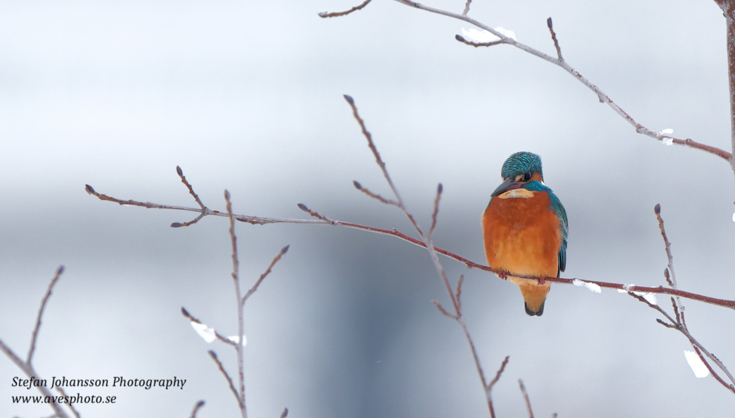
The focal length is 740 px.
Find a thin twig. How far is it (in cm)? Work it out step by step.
Location: (41, 314)
Edge pixels: (26, 362), (59, 266)
Apparent size = √((59 − 26)² + (362 − 266)²) = 102 px
Real size ≈ 8.0 cm
Distance from the camera = focal length × real size ÷ apparent size = 740 × 8.0 ÷ 102 = 58.0 cm
